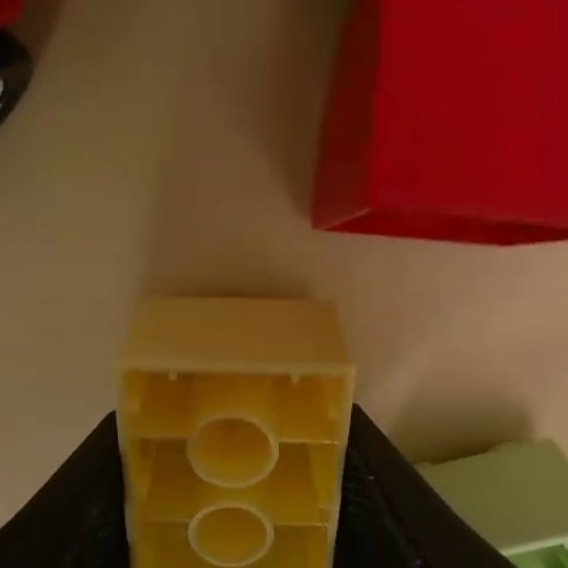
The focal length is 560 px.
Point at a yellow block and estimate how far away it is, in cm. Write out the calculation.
Location: (236, 337)
Edge pixels: (119, 434), (346, 437)
Apparent span = √((346 - 119)² + (437 - 434)²) = 227 px
Actual span ≈ 3.0 cm
Depth = focal length · actual span / apparent span = 560 · 3.0 / 227 = 7.4 cm
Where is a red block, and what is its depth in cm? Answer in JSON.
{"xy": [509, 92], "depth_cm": 6.0}
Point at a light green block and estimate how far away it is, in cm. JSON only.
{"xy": [524, 504], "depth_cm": 8.9}
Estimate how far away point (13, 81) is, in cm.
7.8
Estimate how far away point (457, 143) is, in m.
0.060
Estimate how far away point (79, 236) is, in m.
0.094
